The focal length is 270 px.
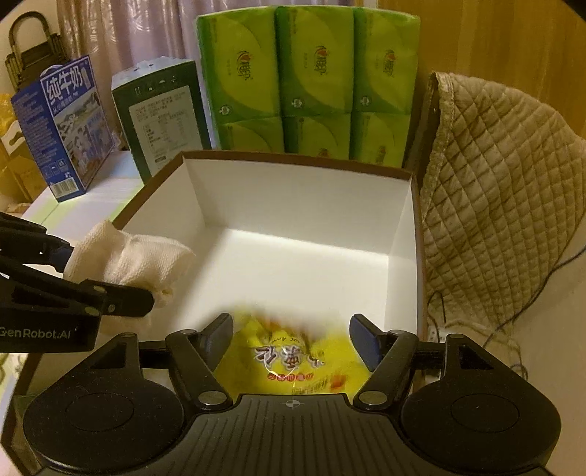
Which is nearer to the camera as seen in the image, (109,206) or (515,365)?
(109,206)

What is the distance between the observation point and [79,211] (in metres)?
0.41

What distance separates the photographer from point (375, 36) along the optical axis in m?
0.22

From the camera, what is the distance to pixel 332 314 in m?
0.27

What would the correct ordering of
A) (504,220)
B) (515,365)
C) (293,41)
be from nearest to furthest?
(293,41), (504,220), (515,365)

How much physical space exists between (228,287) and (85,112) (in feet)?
1.79

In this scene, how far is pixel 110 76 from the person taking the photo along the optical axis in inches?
43.98

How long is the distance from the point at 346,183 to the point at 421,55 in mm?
265

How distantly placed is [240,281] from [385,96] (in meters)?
0.28

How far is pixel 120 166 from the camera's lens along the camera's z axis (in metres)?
0.51

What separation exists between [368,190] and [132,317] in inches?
8.92

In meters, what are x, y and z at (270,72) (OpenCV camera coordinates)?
(-0.023, -0.193, 0.246)

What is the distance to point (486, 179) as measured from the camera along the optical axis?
1.148ft

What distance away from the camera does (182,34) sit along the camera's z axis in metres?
0.92

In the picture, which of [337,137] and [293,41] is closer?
[293,41]

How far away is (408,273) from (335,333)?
100 mm

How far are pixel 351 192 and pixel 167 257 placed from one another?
181mm

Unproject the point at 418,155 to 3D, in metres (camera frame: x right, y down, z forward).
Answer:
(0.196, -0.154, 0.378)

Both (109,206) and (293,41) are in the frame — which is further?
(109,206)

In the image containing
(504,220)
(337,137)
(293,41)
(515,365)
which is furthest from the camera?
(515,365)

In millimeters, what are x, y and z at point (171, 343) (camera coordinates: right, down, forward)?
(-41, 31, 84)

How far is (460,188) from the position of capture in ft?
1.25

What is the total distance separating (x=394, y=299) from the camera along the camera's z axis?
0.23m
